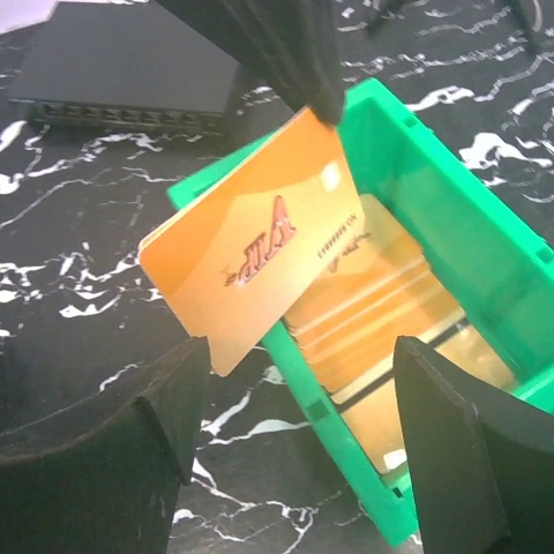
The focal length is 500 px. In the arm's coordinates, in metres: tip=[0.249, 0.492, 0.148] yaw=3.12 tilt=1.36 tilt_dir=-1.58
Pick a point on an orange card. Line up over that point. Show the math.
Orange card: pixel (236, 254)
Where the gripper would land: (292, 384)
Error right in the picture ≈ -0.011 m
Error up in the picture ≈ 0.022 m
Picture right, in the arm's axes = (cos(yaw), sin(yaw)) = (cos(3.12), sin(3.12)) = (-1.000, 0.022)
Picture up, in the arm's axes = (-sin(yaw), cos(yaw)) = (-0.022, -1.000)
Move = error right * picture right + error up * picture up = -0.011 * (-1.000, 0.022) + 0.022 * (-0.022, -1.000) = (0.011, -0.022) m
Target = tip + move = (0.249, 0.492) + (0.011, -0.022) = (0.260, 0.470) m
Length of the move = sqrt(0.011^2 + (-0.022)^2) = 0.025 m
Lined up to begin with (within 0.02 m)? 0.025 >= 0.02, so no
